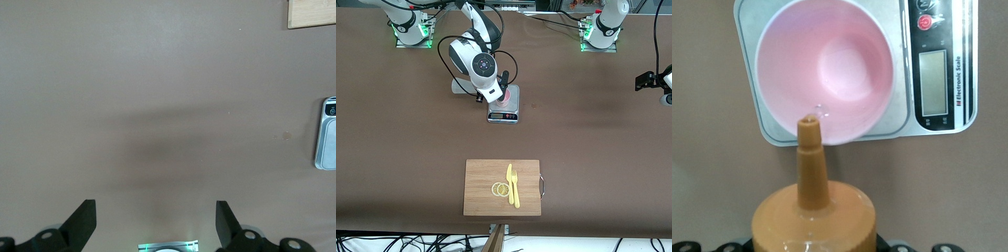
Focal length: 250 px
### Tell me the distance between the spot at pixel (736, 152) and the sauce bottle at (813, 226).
As the crow flies, the spot at pixel (736, 152) to the sauce bottle at (813, 226) is 9.4 inches.

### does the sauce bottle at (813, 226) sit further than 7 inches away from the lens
No.

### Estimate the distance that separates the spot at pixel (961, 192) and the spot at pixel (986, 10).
A string stretched from the spot at pixel (961, 192) to the spot at pixel (986, 10) would measure 6.7 inches.

